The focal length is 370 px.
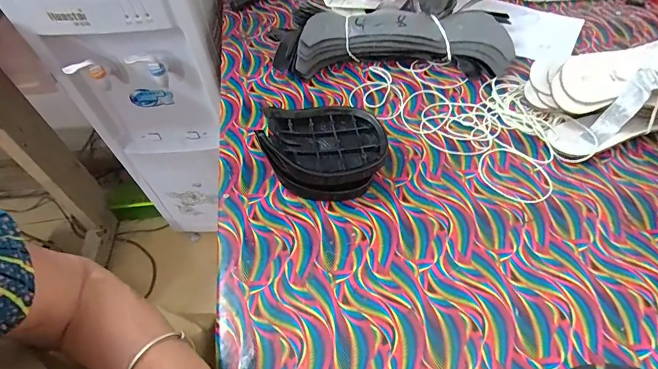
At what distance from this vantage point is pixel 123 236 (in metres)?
1.210

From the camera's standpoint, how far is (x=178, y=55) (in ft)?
2.208

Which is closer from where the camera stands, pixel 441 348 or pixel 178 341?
pixel 178 341

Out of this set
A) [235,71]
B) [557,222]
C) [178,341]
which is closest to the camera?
[178,341]

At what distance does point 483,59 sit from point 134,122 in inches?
27.69

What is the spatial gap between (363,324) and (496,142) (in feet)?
0.906

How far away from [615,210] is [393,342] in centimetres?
28.5

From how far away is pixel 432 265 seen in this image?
36.6 centimetres

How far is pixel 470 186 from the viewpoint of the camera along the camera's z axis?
423mm

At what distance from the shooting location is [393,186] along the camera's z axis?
1.384 ft

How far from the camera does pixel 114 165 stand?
1.408 meters

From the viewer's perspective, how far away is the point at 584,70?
439 mm

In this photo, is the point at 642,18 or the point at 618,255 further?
the point at 642,18

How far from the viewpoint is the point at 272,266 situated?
37.2 cm

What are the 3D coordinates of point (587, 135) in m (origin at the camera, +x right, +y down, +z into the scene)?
(0.309, -0.059, 0.449)

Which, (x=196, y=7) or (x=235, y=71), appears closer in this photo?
(x=235, y=71)

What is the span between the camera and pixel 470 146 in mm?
457

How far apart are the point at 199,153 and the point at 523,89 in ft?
2.179

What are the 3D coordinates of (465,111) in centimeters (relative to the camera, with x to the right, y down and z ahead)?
(17.9, -9.6, 49.2)

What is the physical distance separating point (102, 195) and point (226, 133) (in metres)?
0.926

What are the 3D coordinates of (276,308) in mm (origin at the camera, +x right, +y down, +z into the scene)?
(-48, 116, 349)

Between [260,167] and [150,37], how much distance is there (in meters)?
0.363

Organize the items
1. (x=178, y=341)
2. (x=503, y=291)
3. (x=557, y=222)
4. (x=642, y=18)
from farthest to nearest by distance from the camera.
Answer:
(x=642, y=18)
(x=557, y=222)
(x=503, y=291)
(x=178, y=341)
